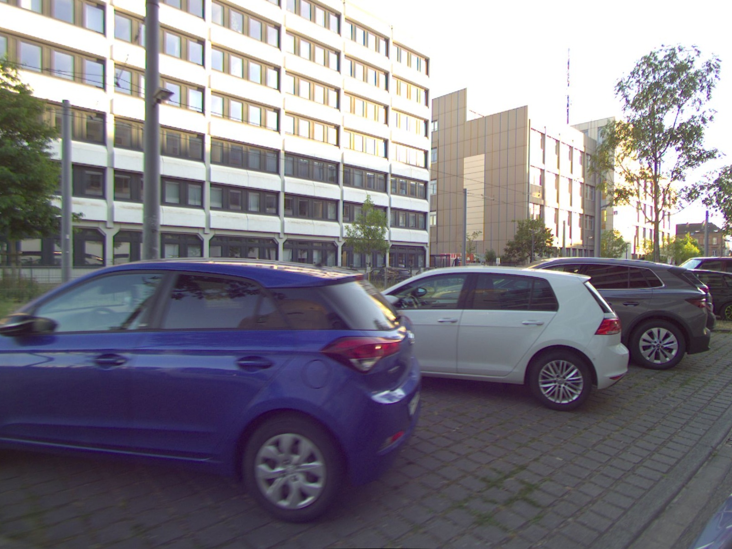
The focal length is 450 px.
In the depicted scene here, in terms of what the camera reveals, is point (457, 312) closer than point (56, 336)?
No

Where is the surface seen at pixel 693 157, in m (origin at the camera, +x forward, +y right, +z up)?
(11.31, 8.38, 2.89)

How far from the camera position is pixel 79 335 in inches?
118

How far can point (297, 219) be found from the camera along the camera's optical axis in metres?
37.0

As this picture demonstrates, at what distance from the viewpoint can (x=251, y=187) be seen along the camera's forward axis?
113 feet

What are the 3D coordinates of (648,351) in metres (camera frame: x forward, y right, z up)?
(6.73, 4.26, -1.12)

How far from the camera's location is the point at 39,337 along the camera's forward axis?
10.1 feet

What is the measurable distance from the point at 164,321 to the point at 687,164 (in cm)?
1280

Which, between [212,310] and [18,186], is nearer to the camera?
[212,310]

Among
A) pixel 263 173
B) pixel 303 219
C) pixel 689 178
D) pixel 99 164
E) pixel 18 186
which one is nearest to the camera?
pixel 689 178

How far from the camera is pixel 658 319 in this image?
261 inches

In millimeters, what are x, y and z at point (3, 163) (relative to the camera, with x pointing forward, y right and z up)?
(17051, -13275, 3928)

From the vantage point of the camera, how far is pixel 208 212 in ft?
105

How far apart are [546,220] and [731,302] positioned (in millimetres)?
49765

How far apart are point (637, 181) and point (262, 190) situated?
27.6 m

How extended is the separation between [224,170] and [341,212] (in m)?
10.9

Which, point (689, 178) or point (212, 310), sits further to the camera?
point (689, 178)

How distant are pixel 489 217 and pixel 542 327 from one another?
5868 centimetres

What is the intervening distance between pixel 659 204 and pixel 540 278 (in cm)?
902

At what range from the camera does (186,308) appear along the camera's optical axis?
2913 mm

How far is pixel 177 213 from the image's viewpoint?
3053 cm

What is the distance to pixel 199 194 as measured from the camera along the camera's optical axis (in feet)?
105

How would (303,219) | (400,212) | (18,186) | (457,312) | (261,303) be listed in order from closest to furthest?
(261,303) → (457,312) → (18,186) → (303,219) → (400,212)
